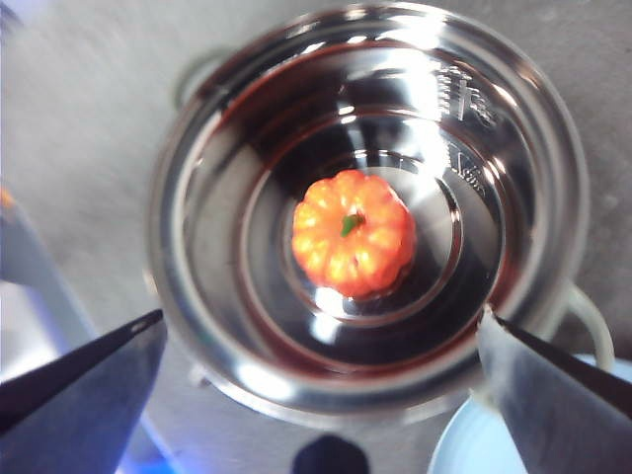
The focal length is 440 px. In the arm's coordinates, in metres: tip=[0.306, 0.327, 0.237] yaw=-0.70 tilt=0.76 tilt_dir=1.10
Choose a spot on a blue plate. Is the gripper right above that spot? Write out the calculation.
Blue plate: pixel (475, 444)
Where the gripper would land: (380, 372)
Error right in the image ≈ 0.063 m
Error up in the image ≈ -0.047 m
Image right, in the arm's axes = (cos(yaw), sin(yaw)) = (cos(-0.70), sin(-0.70)) = (0.765, -0.644)
Image up, in the arm's axes = (-sin(yaw), cos(yaw)) = (0.644, 0.765)
Move = error right * image right + error up * image up = 0.063 * (0.765, -0.644) + (-0.047) * (0.644, 0.765) = (0.018, -0.077) m
New position = tip + move = (0.306, 0.327) + (0.018, -0.077) = (0.324, 0.250) m
Length of the move = sqrt(0.018^2 + (-0.077)^2) = 0.079 m
Lined up (within 0.02 m)? 0.079 >= 0.02, so no
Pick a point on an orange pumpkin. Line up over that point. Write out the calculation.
Orange pumpkin: pixel (354, 237)
Where the gripper would land: (380, 372)
Error right in the image ≈ -0.004 m
Error up in the image ≈ 0.068 m
Image right, in the arm's axes = (cos(yaw), sin(yaw)) = (cos(-0.70), sin(-0.70)) = (0.765, -0.644)
Image up, in the arm's axes = (-sin(yaw), cos(yaw)) = (0.644, 0.765)
Move = error right * image right + error up * image up = -0.004 * (0.765, -0.644) + 0.068 * (0.644, 0.765) = (0.041, 0.055) m
New position = tip + move = (0.306, 0.327) + (0.041, 0.055) = (0.347, 0.382) m
Length of the move = sqrt(0.041^2 + 0.055^2) = 0.069 m
Lined up before moving (within 0.02 m)? 0.069 >= 0.02, so no
